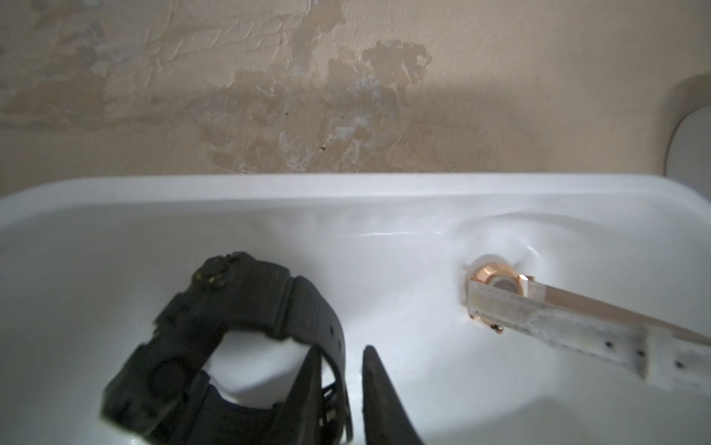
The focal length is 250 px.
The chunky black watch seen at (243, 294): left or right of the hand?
Left, I think.
